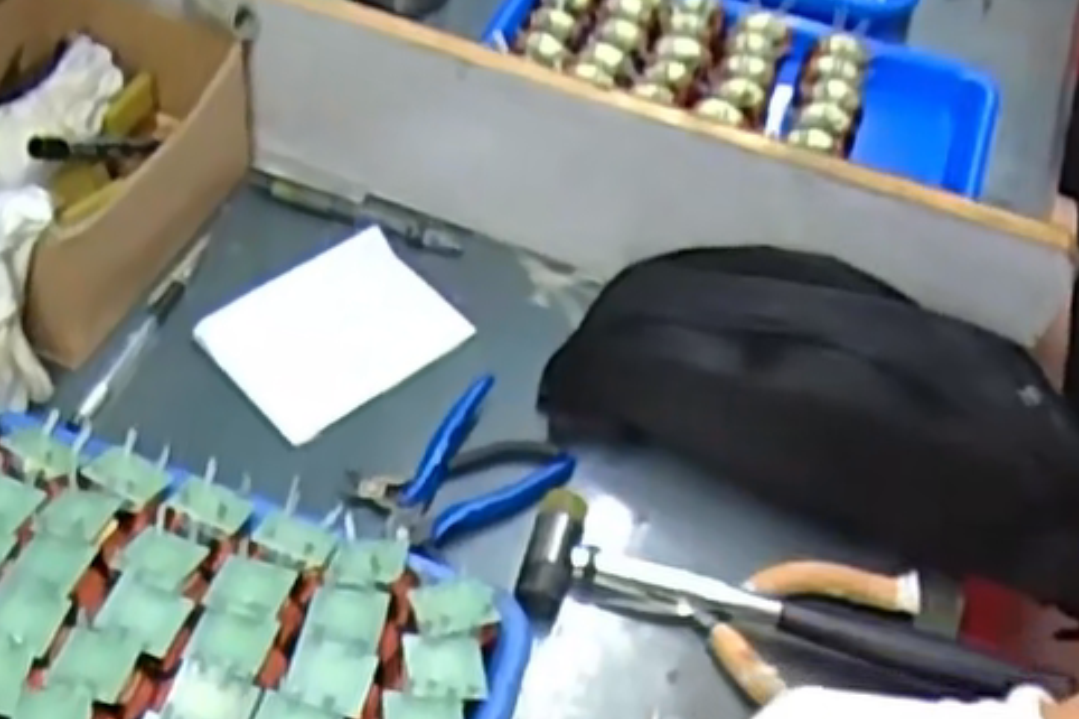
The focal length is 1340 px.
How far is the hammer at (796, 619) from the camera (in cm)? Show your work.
Edge pixels: (550, 492), (1067, 689)
True span across the line of sight ≈ 26.2 cm
Span in the image = sqrt((1067 - 550)^2 + (689 - 492)^2) = 553 px
Distance = focal length * true span / span in the image = 1340 * 26.2 / 553 = 63.5 cm
